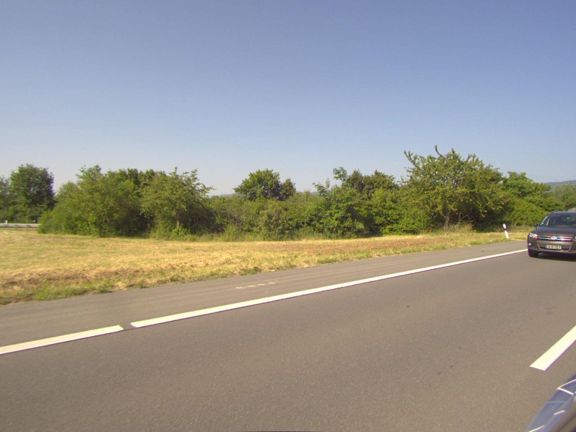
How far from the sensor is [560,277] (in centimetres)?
862

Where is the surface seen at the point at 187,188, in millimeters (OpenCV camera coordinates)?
(-9788, -2531, 34525)

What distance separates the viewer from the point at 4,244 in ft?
78.0

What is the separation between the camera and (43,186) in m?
63.8

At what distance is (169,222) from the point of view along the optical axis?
36.5 metres

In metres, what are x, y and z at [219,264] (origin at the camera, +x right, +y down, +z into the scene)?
(-2.18, 1.47, 11.31)

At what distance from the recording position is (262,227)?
33.0 m

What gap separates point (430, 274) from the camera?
8837 millimetres

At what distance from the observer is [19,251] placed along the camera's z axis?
2039 cm

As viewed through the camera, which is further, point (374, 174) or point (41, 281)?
point (374, 174)

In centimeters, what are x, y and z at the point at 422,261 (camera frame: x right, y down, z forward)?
(429, 140, 1146)

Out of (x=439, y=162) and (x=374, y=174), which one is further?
(x=374, y=174)

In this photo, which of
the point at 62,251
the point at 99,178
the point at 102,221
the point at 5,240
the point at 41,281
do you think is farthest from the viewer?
the point at 102,221

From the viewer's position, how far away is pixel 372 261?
453 inches

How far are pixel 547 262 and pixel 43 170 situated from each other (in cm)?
7437

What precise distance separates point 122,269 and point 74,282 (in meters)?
1.56

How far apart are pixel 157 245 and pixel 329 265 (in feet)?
61.3

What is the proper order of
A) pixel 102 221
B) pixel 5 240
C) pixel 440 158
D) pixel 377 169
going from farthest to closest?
pixel 377 169
pixel 102 221
pixel 440 158
pixel 5 240

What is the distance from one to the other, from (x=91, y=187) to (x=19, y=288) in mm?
28272

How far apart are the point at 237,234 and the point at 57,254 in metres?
15.7

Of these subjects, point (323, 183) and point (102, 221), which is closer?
point (323, 183)

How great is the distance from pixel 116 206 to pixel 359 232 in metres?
22.9

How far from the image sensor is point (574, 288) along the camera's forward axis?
739cm
